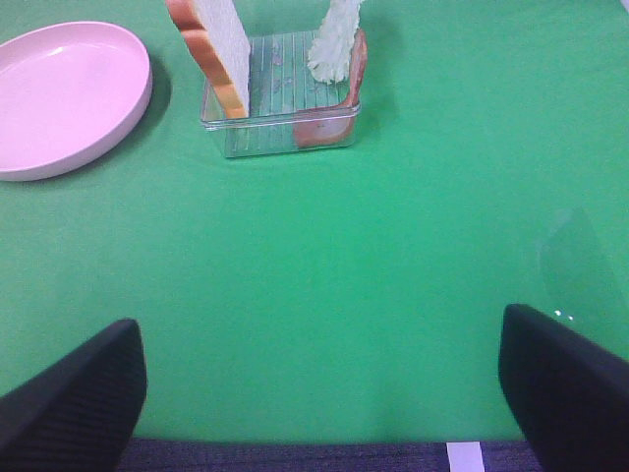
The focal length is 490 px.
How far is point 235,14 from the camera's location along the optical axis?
0.464 meters

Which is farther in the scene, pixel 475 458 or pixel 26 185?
pixel 26 185

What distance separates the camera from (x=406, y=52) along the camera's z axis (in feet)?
1.608

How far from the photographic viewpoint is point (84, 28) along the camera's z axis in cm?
52.2

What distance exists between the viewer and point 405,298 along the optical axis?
1.131 feet

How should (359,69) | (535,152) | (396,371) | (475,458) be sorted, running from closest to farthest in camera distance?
(475,458), (396,371), (359,69), (535,152)

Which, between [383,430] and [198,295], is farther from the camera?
[198,295]

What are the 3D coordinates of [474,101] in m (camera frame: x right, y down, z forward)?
(0.143, -0.104, 0.443)

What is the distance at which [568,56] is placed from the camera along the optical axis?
0.463 meters

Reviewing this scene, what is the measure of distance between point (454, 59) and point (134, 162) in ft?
1.037

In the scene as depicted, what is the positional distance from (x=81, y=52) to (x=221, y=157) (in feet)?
0.727

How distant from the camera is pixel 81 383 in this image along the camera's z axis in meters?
0.091

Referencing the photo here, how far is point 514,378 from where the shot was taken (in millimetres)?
113

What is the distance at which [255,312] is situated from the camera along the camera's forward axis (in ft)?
1.152

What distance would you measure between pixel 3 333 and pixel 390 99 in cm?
36.7

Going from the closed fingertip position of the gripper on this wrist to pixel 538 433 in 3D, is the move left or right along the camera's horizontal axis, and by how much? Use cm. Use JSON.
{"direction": "right", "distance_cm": 4.7}

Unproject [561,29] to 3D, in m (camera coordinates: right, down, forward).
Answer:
(0.241, -0.184, 0.484)

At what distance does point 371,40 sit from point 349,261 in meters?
0.258

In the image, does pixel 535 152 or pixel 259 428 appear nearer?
pixel 259 428

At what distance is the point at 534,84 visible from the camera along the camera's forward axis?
0.447 metres

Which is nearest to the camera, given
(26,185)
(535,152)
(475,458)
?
(475,458)

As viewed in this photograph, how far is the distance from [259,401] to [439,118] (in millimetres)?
279

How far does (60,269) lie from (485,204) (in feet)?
1.097

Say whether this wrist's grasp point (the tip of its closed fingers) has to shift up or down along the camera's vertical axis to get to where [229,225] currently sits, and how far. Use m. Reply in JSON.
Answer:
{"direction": "up", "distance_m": 0.025}

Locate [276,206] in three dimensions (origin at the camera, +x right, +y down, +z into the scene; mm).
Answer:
(-31, -9, 401)

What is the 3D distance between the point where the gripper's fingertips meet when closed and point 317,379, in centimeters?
21.3

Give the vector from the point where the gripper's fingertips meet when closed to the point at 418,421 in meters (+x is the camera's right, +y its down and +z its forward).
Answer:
(0.063, 0.092, 0.180)
